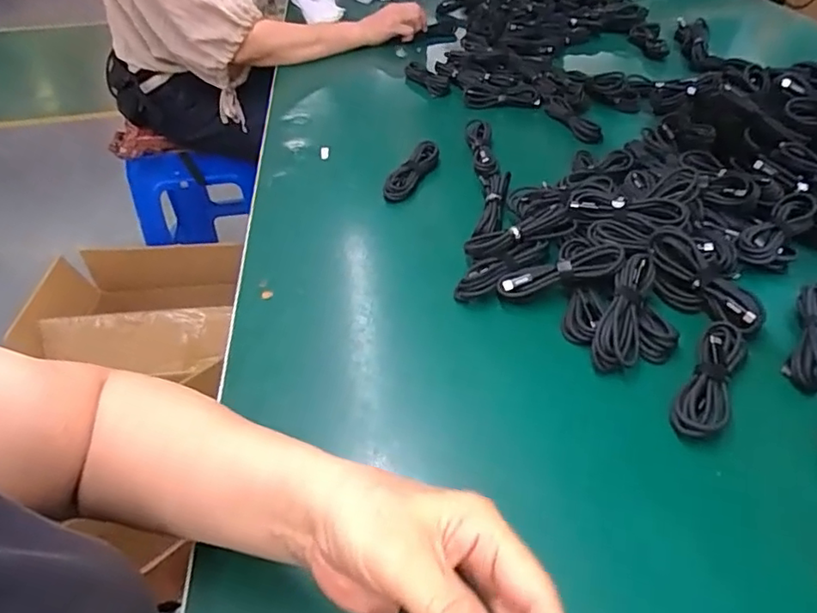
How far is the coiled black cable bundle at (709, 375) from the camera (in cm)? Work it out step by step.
Edge pixels: (735, 328), (685, 440)
Real size ≈ 9.4 cm
Size in the image = √((735 - 685)² + (440 - 328)²) = 123 px
Focal length ≈ 560 px
Distance = focal length · real size / size in the image = 560 · 9.4 / 123 = 42.8 cm
